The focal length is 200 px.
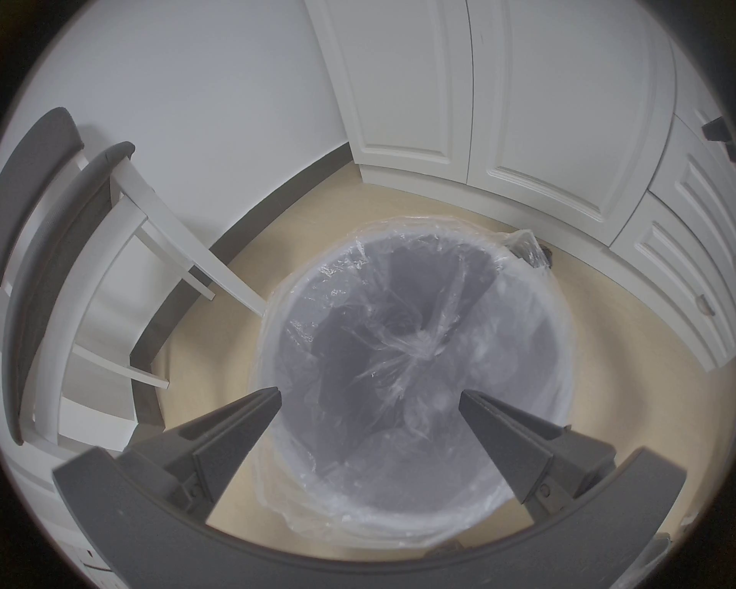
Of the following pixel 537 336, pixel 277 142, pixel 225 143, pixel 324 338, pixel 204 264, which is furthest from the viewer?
pixel 277 142

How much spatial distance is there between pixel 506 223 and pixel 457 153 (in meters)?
0.237

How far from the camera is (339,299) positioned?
0.191m

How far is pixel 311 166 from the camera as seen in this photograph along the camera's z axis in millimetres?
723

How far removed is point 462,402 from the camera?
84 millimetres

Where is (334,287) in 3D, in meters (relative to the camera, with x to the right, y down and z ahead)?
(-0.032, -0.008, 0.186)

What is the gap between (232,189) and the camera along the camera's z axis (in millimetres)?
534

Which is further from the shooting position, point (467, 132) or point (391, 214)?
point (391, 214)

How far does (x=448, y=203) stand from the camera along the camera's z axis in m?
0.557

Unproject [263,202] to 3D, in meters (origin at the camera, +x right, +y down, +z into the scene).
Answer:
(-0.391, -0.349, 0.645)

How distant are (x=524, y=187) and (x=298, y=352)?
1.806 ft

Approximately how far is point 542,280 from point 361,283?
0.161 m

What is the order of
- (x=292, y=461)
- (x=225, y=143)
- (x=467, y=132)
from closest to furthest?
(x=292, y=461) → (x=467, y=132) → (x=225, y=143)

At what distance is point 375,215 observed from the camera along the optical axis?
587mm

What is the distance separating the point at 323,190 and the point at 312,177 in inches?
3.42

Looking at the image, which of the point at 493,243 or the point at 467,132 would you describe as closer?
the point at 493,243

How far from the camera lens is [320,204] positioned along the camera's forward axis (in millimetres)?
693

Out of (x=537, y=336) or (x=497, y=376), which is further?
(x=497, y=376)

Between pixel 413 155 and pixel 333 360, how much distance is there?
0.571 m

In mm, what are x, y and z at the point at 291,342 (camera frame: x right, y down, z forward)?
(-66, 39, 159)

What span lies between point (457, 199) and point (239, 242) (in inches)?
29.53

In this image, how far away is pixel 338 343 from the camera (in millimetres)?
193

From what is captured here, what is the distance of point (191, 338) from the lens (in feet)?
1.610
